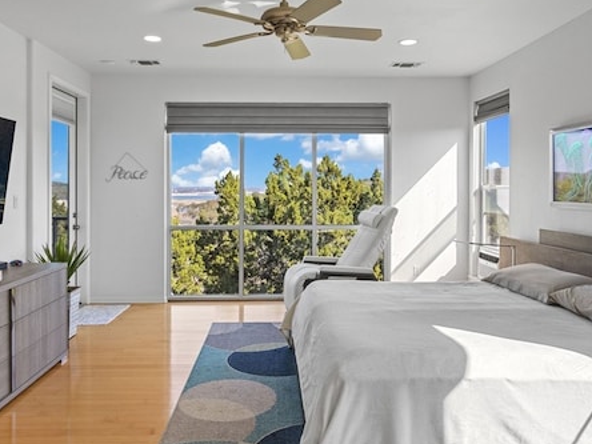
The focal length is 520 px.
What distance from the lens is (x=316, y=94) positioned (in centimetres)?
566

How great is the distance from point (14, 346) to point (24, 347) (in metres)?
0.14

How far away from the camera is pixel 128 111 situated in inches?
219

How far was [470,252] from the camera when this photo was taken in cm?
589

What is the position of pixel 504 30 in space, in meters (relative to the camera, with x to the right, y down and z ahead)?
(1.59, -1.47, 3.95)

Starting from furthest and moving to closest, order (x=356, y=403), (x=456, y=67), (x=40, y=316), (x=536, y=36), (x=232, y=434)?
(x=456, y=67)
(x=536, y=36)
(x=40, y=316)
(x=232, y=434)
(x=356, y=403)

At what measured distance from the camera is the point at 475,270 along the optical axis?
5775mm

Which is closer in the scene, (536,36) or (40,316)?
(40,316)

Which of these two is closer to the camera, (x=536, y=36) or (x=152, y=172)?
(x=536, y=36)

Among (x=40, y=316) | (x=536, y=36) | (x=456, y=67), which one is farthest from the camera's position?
(x=456, y=67)

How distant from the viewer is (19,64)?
3985mm

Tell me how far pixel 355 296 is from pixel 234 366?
3.54 ft

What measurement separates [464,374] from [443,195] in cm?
396

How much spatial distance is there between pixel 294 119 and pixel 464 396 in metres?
4.11

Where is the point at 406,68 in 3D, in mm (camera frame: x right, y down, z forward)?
(1119, -1565, 5268)

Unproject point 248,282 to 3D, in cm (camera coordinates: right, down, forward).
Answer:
(-54, 68, 599)

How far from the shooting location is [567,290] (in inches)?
119

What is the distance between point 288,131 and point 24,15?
2892 mm

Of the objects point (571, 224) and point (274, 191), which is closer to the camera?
point (571, 224)

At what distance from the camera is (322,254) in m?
6.03

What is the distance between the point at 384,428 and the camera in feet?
6.77

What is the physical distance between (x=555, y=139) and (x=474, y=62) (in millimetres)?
1403

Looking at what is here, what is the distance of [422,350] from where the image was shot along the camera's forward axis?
219 cm
